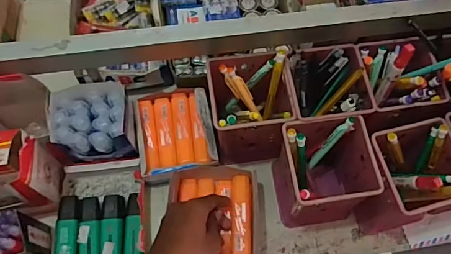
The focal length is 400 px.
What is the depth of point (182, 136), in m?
0.534
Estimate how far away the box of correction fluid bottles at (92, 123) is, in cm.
52.7
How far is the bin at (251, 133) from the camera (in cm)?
53.2
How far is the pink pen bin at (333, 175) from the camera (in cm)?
51.0
